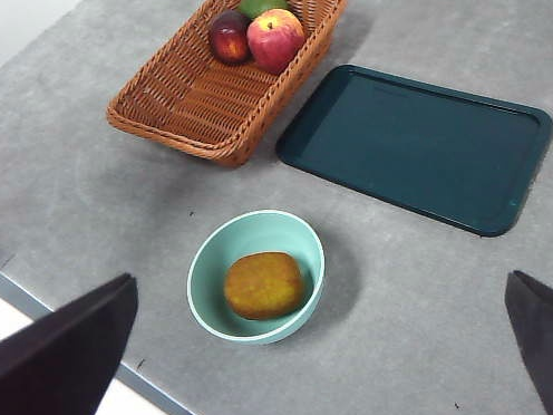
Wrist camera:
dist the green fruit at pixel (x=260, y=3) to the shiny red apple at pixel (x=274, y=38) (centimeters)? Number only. 8.4
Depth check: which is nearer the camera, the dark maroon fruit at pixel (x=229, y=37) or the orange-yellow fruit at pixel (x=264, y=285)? orange-yellow fruit
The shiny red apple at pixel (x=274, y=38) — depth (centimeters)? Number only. 59.1
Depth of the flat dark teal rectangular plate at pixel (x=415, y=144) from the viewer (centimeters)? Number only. 54.0
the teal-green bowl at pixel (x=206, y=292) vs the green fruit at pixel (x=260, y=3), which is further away green fruit
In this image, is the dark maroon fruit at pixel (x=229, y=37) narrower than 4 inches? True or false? True
